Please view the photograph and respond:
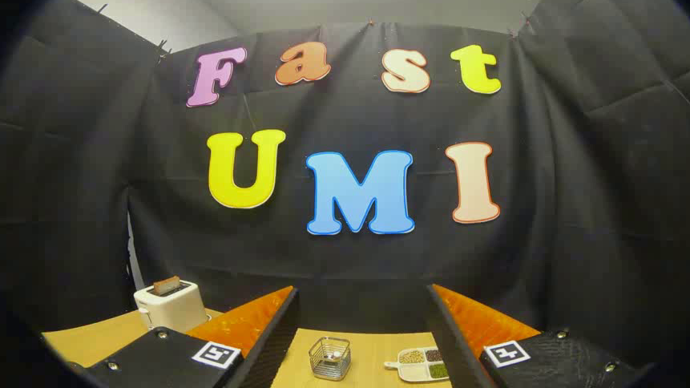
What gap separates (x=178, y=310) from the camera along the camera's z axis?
1.821 ft

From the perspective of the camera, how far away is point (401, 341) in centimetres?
61.8

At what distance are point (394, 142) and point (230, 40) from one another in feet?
3.31

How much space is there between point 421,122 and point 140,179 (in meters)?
1.23

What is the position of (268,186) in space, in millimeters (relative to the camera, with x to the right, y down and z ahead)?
(-256, -28, 847)

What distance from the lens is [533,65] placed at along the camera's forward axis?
701mm

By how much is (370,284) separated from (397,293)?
9.1 cm

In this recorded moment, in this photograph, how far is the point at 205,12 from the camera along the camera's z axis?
157.9 cm

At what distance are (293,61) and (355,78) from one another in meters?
0.28

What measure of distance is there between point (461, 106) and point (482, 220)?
45.3 cm

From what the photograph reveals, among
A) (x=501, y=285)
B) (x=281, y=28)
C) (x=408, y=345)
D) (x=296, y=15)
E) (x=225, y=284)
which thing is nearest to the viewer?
(x=408, y=345)

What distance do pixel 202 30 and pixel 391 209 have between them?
2.32 m

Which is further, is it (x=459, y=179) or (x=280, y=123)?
(x=280, y=123)

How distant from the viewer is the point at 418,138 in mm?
806

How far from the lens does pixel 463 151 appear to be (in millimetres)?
766

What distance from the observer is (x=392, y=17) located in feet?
5.77

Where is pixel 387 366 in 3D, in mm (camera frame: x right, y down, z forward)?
(92, 470, 487)

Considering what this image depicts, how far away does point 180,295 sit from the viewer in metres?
0.59

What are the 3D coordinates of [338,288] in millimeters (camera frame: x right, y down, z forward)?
(-23, 342, 783)

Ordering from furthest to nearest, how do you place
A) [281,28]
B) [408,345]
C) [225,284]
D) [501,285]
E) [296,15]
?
[296,15], [281,28], [225,284], [501,285], [408,345]

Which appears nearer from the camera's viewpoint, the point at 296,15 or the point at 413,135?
the point at 413,135

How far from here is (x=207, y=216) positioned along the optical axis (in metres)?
0.87

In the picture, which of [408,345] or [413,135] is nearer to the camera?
[408,345]
